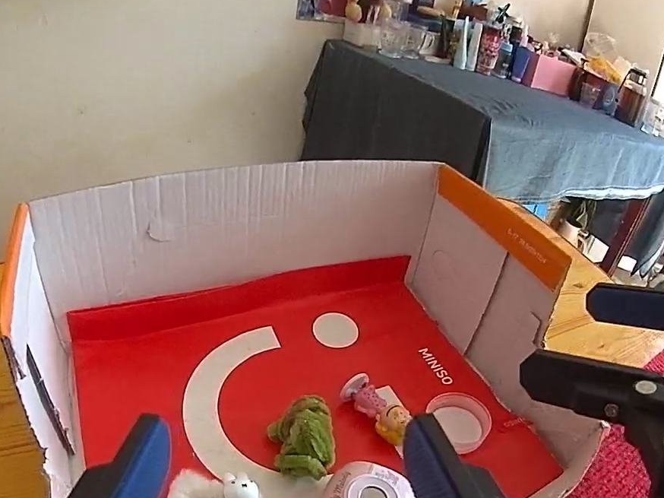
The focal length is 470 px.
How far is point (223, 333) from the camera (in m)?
0.311
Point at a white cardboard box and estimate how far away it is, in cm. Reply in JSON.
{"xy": [485, 274], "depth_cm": 29.1}
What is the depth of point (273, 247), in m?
0.309
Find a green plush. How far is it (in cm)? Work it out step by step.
Location: (304, 436)
Opposite edges: (297, 400), (305, 477)
Size in pixels = √((305 − 297)² + (477 − 400)²) = 77 px
Actual size ≈ 4.0 cm
Distance = focal length × actual size ÷ size in pixels = 470 × 4.0 ÷ 77 = 24.4 cm
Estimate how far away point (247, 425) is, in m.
0.259
